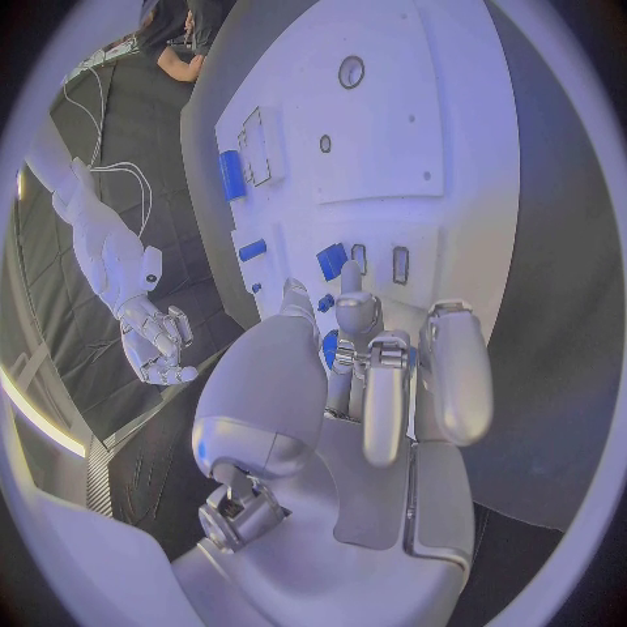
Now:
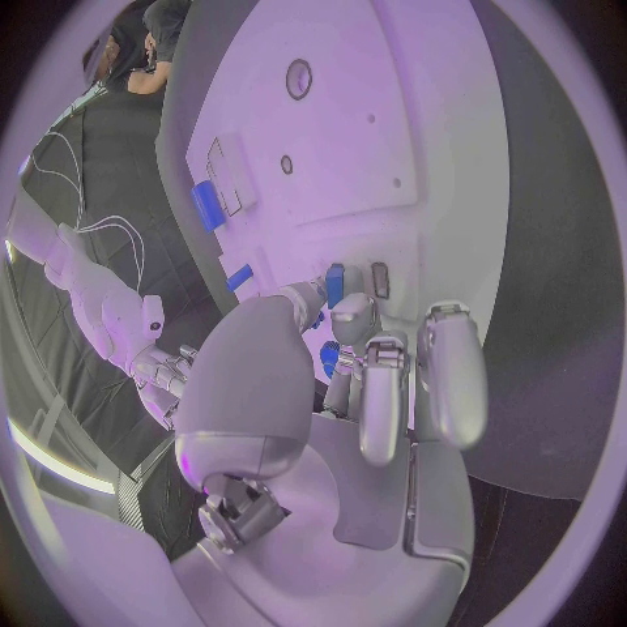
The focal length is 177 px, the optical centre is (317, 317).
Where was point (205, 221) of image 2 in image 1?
[226, 189]
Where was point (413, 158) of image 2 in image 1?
[442, 158]
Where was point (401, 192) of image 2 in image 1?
[430, 184]
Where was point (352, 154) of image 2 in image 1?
[389, 145]
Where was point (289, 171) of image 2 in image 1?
[326, 150]
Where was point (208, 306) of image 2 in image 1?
[207, 288]
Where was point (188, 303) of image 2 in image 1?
[187, 281]
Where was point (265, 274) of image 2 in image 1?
[279, 252]
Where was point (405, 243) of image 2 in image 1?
[427, 231]
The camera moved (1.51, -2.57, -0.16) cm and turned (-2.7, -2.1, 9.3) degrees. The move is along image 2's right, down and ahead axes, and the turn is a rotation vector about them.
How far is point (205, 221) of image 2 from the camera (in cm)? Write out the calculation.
Match in image 1: (226, 189)
Lens distortion: too large to triangulate
Depth by eye: about 21.4 cm
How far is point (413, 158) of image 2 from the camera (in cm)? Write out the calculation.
Match in image 1: (442, 158)
Lens distortion: too large to triangulate
Depth by eye: about 6.8 cm
